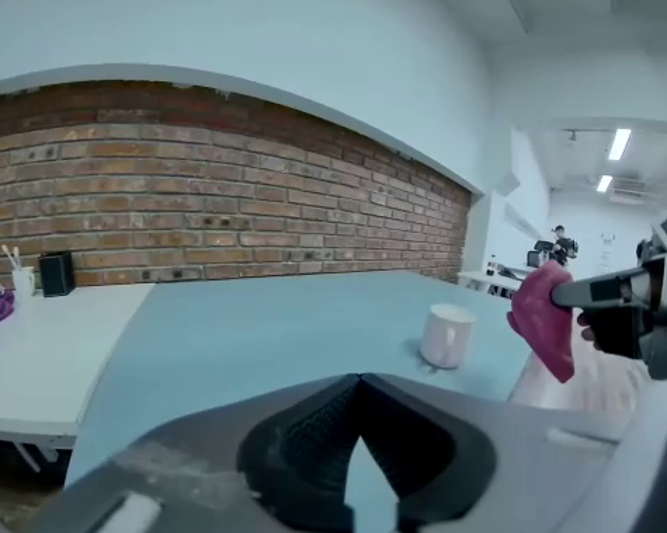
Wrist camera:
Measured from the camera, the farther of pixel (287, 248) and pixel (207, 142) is pixel (287, 248).
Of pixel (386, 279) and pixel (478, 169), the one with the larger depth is pixel (478, 169).
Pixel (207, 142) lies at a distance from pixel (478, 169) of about 162.7 centimeters.
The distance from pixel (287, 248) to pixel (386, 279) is 44.2 centimeters.
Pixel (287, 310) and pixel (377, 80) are 93.8 centimeters apart.
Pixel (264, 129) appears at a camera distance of 65.9 centimeters.
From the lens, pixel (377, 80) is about 69.2 centimeters away.
